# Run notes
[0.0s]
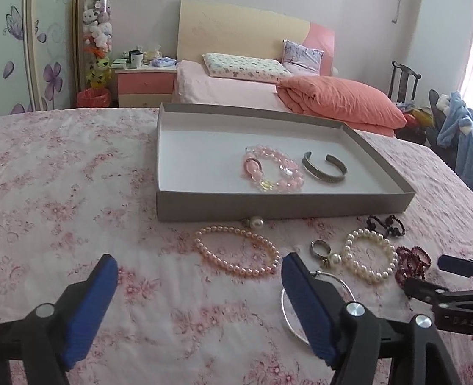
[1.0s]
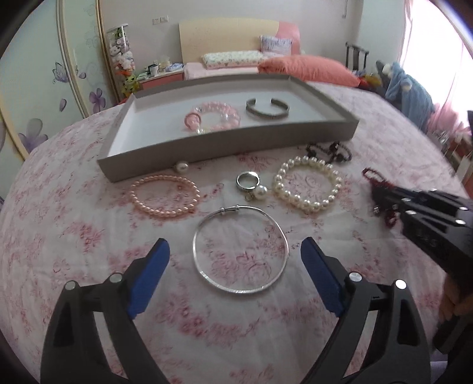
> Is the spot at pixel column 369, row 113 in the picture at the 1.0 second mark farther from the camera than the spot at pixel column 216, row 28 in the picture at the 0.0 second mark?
no
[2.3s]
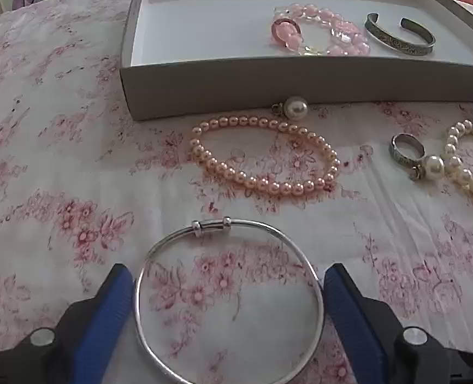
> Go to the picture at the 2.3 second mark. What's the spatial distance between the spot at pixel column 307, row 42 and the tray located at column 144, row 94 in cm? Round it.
14 cm
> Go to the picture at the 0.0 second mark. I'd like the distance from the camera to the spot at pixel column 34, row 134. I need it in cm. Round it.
30 cm
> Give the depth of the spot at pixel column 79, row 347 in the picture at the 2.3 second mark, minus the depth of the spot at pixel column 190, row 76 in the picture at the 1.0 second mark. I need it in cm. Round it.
-129 cm
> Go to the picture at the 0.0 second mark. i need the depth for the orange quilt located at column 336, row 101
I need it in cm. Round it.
122 cm
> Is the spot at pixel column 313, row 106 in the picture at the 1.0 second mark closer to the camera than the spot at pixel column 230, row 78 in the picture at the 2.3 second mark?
no
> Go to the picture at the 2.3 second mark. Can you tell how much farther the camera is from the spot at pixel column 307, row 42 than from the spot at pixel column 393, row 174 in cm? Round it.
7 cm
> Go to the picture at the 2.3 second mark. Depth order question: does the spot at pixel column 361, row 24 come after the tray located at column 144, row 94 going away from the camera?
yes
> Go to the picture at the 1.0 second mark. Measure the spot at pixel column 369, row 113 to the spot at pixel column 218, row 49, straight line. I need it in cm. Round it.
203 cm
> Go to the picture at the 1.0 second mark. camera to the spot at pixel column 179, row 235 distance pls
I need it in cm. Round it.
14 cm
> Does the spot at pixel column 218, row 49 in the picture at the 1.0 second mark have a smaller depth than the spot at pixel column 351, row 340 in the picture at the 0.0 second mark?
no
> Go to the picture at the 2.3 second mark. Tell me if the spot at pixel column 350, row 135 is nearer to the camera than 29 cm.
yes
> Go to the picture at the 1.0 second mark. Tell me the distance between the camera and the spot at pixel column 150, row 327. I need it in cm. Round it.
9 cm
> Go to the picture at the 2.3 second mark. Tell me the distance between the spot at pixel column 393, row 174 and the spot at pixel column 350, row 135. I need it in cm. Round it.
3 cm
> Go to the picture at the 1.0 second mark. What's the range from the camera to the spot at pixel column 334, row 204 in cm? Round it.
15 cm
